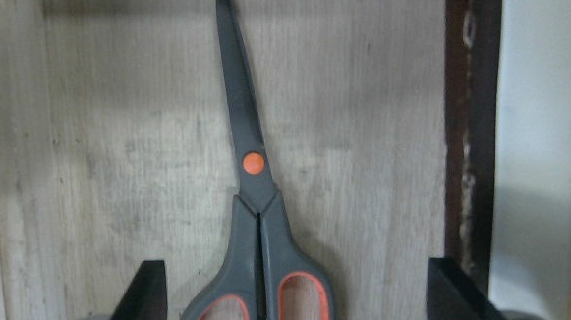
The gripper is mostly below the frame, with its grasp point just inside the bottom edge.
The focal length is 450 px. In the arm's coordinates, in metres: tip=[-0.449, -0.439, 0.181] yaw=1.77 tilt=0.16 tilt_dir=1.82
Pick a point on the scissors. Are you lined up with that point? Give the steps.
Scissors: pixel (263, 258)
Where the gripper would land: (271, 262)
Offset right in the picture ~ -0.004 m
Offset up in the picture ~ 0.002 m
Picture right, in the arm's axes = (cos(yaw), sin(yaw)) = (cos(1.77), sin(1.77)) = (-0.198, 0.980)
Picture up, in the arm's axes = (-sin(yaw), cos(yaw)) = (-0.980, -0.198)
Move = offset right * picture right + offset up * picture up = -0.004 * (-0.198, 0.980) + 0.002 * (-0.980, -0.198) = (-0.001, -0.004) m
Target = tip + move = (-0.449, -0.439) + (-0.001, -0.004) = (-0.450, -0.443) m
Length of the move = sqrt((-0.001)**2 + (-0.004)**2) = 0.004 m
Lined up (within 0.02 m)? 0.004 < 0.02, so yes
